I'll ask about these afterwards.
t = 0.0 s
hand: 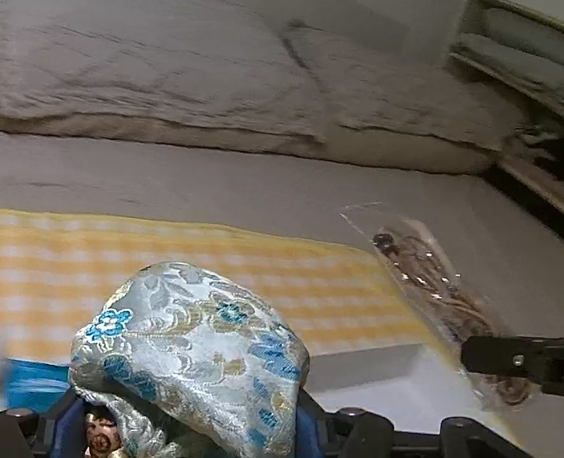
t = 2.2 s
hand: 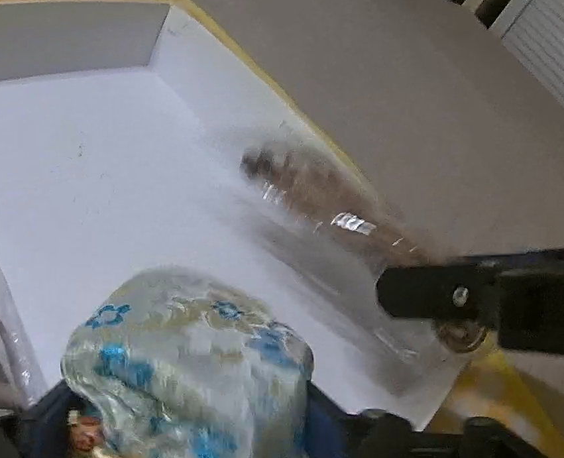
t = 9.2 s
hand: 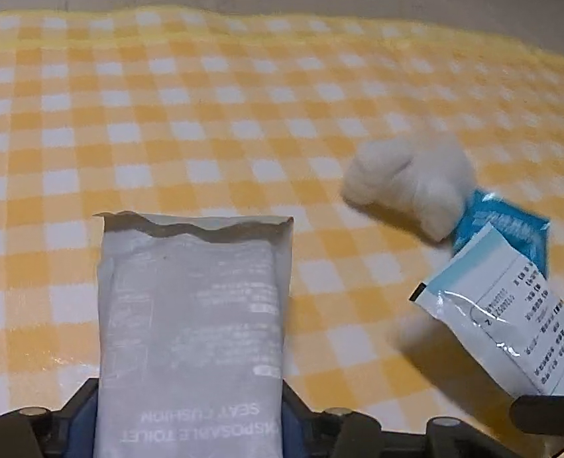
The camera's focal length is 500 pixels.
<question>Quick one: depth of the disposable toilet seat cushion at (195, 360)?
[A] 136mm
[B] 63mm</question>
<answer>[A]</answer>
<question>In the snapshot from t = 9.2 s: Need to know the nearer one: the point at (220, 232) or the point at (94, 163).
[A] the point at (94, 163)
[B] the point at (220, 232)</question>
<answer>[B]</answer>
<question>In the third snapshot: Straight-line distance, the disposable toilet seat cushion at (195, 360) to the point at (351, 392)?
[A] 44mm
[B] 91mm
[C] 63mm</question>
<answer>[B]</answer>
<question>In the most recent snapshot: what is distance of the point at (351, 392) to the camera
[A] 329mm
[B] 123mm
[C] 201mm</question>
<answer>[C]</answer>
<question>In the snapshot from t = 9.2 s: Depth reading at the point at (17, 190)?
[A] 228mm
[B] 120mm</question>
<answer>[A]</answer>
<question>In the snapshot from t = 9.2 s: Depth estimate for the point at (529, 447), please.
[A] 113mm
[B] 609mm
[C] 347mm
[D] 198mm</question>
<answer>[D]</answer>
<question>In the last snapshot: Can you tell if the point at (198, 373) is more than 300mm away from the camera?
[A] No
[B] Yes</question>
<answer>[A]</answer>
